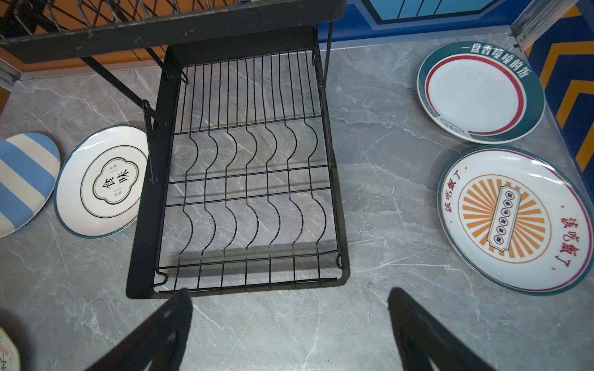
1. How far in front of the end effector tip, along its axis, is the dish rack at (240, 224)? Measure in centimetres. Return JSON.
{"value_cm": 22.0}
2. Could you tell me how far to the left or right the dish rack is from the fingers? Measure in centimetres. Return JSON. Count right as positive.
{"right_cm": -8.8}
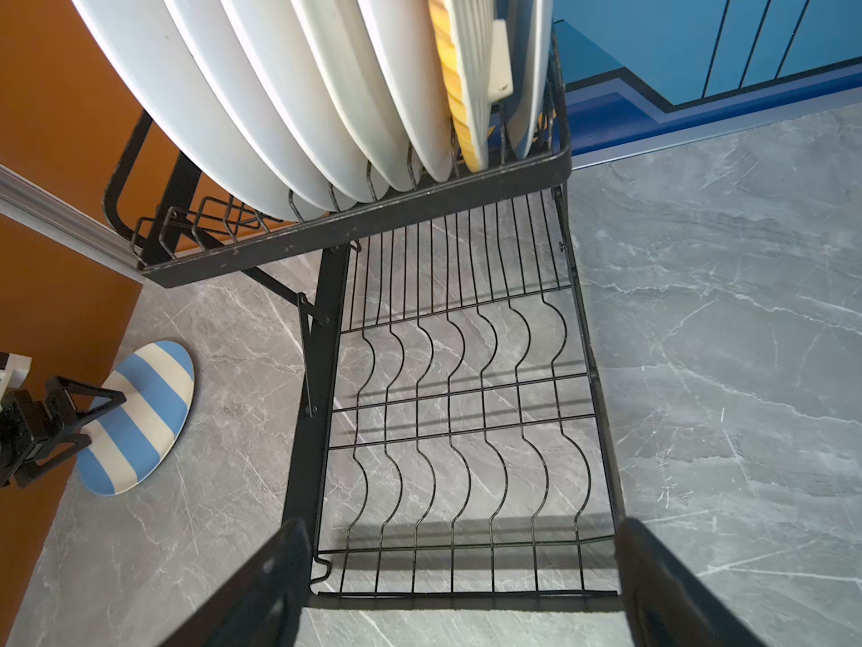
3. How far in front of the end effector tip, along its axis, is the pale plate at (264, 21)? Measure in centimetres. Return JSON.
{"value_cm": 9.8}
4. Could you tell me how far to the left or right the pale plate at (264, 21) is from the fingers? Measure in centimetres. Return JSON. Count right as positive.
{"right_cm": -7.1}
